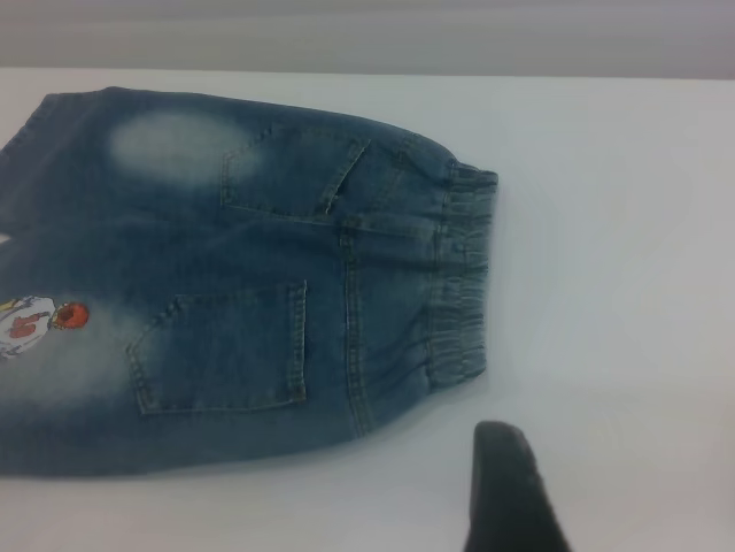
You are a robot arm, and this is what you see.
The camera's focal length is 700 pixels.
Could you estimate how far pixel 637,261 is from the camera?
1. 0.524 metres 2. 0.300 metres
1. 0.524 metres
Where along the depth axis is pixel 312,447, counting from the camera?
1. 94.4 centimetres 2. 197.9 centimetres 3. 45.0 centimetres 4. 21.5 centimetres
3. 45.0 centimetres
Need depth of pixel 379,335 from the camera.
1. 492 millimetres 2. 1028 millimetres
1. 492 millimetres
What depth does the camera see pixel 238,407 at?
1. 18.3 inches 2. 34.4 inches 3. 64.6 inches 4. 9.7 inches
1. 18.3 inches
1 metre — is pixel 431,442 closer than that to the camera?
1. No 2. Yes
2. Yes
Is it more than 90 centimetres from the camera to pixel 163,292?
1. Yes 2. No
2. No
